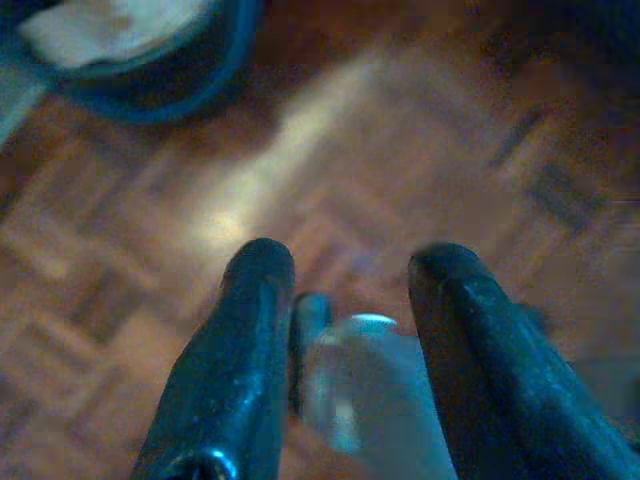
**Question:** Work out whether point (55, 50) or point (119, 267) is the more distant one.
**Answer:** point (119, 267)

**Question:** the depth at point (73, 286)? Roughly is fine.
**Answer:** about 631 mm

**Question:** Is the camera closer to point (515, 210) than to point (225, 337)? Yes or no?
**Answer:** no

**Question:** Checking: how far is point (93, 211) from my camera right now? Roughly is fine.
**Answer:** about 628 mm

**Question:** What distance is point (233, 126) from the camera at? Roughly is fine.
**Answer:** about 626 mm

